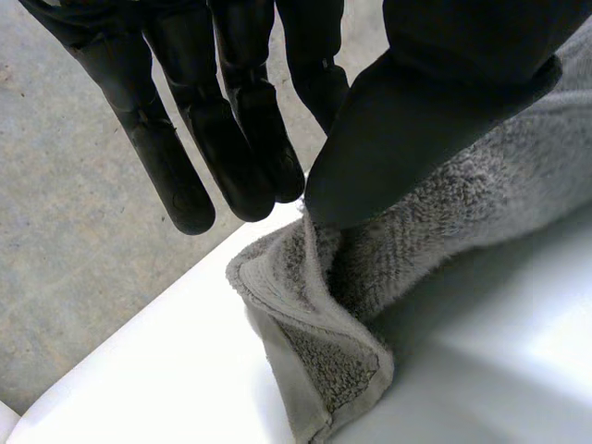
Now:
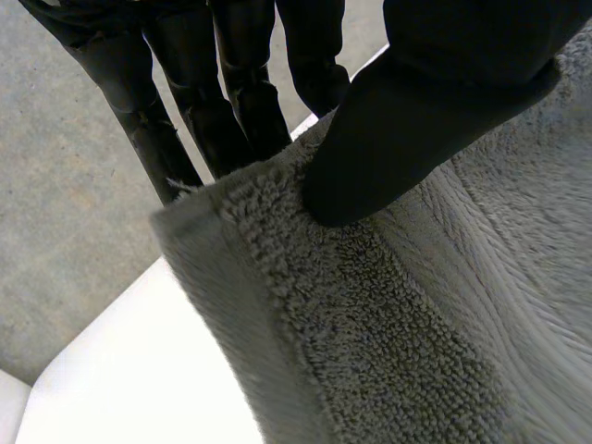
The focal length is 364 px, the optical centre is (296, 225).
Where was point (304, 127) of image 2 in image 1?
hidden
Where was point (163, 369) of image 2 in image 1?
out of view
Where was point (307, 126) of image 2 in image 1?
hidden
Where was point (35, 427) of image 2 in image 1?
out of view
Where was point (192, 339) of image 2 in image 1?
out of view
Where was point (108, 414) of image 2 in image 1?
out of view
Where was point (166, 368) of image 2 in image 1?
out of view
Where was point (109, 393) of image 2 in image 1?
out of view
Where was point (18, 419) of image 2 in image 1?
out of view
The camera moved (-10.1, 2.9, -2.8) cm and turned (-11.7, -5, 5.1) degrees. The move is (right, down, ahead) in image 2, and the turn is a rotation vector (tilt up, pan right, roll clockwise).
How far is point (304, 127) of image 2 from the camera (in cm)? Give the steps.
Same point in image 1: hidden, so can't triangulate
Depth by eye ~ 69.4 cm
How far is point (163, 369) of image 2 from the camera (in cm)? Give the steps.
Same point in image 1: out of view, so can't triangulate
Depth by eye ~ 35.3 cm
